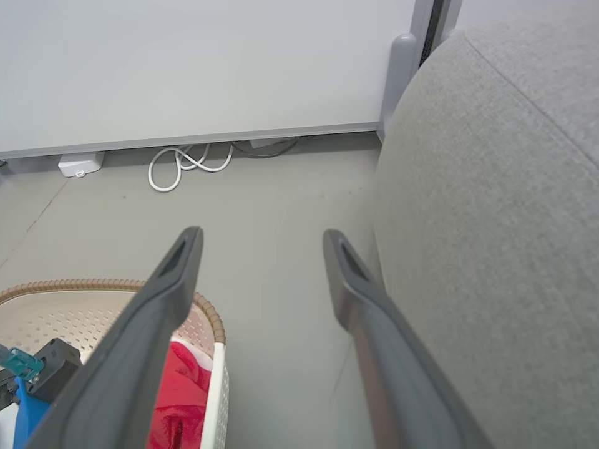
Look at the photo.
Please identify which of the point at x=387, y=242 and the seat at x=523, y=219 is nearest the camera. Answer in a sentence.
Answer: The seat at x=523, y=219 is closest.
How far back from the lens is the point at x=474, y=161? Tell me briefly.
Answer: Close to 0.193 m.
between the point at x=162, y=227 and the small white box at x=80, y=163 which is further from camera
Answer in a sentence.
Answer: The small white box at x=80, y=163 is farther.
